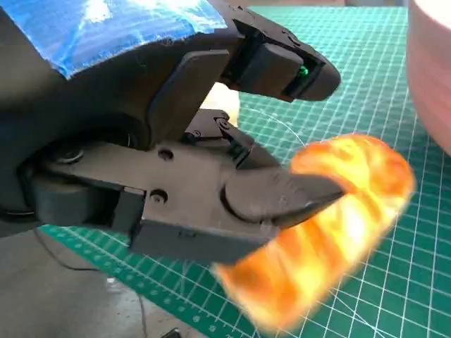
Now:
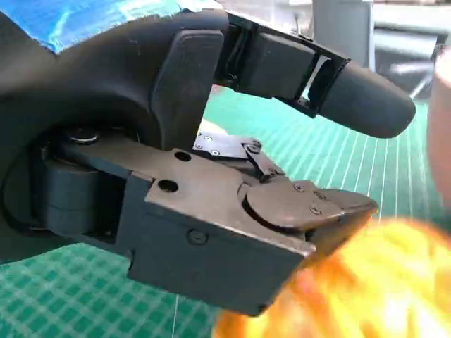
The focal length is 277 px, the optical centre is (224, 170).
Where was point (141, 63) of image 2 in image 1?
on the gripper
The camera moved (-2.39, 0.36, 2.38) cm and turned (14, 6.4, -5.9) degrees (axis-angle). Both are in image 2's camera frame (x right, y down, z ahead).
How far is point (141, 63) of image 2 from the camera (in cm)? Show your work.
Match in image 1: it moves with the camera, so can't triangulate
Estimated depth ≈ 5.9 cm
